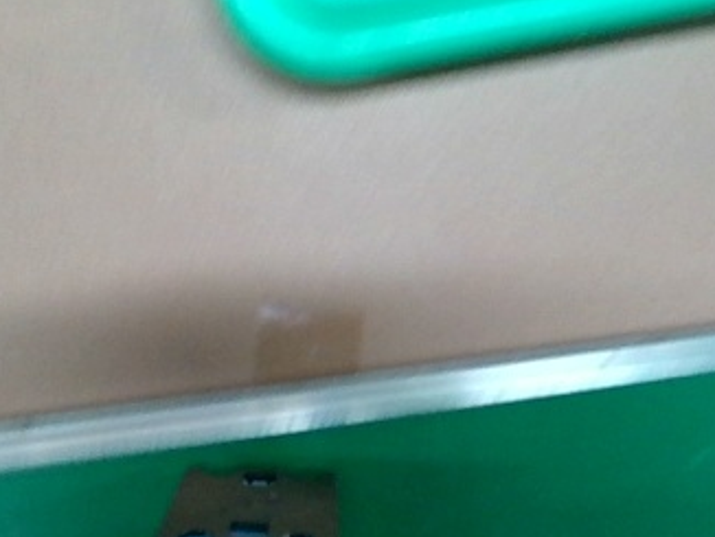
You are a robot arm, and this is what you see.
**Question:** Which sits in front relative to the camera, the point at 172,452 or the point at 42,400? Answer in a sentence.
**Answer:** Of the point at 172,452 and the point at 42,400, the one in front from the camera's view is the point at 172,452.

**Question:** please estimate depth for the point at 49,209
Answer in a sentence.
**Answer:** The camera is separated from the point at 49,209 by 23 centimeters.

**Question:** Estimate how far the point at 235,312 lies from the point at 641,410 in the physical scene. Answer in a sentence.
**Answer:** The distance of the point at 641,410 from the point at 235,312 is about 11 centimeters.

**Question:** Tell me the distance from the camera to the point at 169,23. Answer in a sentence.
**Answer:** From the lens, the point at 169,23 is about 23 centimeters away.

**Question:** Depth check: which is nearer the camera, the point at 165,211 or the point at 641,410? Answer in a sentence.
**Answer:** Between the point at 165,211 and the point at 641,410, the one closer to the camera is the point at 641,410.

**Question:** From where this photo was taken, how far away is the point at 235,312? Answer in a sentence.
**Answer:** The camera depth at the point at 235,312 is 24 centimeters.

**Question:** The point at 165,211 from the point at 172,452, distance? Reply in plain English.
**Answer:** Straight-line distance, the point at 165,211 to the point at 172,452: 9 centimeters.

**Question:** Between the point at 42,400 and the point at 169,23, what's the distance? Answer in a sentence.
**Answer:** In the real scene, the point at 42,400 and the point at 169,23 are separated by 11 centimeters, point to point.

